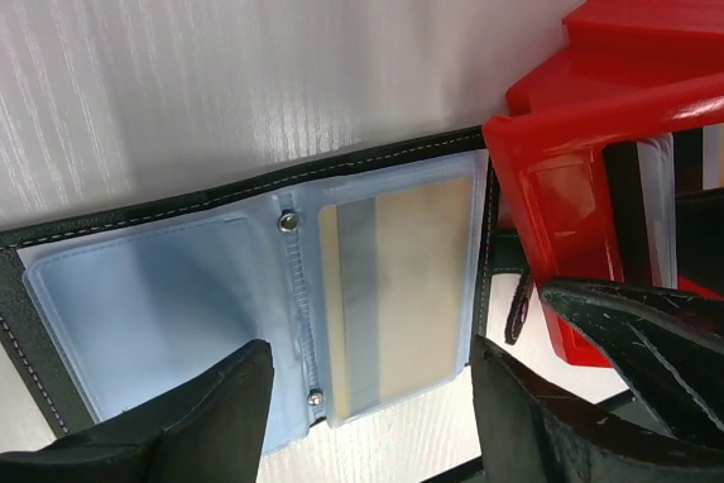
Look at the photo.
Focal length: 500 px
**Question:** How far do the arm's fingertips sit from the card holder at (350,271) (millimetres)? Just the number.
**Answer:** 26

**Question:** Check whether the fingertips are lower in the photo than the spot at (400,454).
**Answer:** no

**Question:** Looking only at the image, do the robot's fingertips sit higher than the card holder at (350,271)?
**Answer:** no

